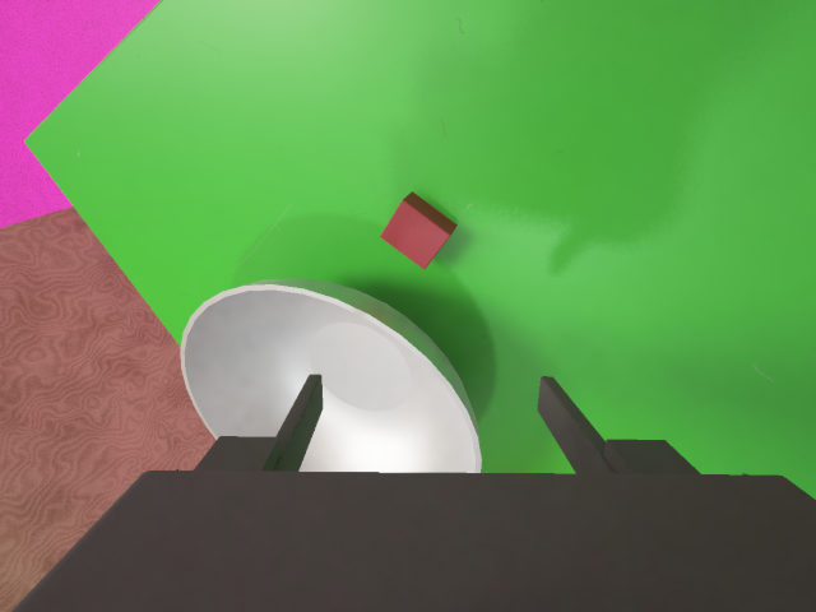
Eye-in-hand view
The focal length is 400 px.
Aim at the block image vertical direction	up
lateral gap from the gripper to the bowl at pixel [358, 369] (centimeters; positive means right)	-4
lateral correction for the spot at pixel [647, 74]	right
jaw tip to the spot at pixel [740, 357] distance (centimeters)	16
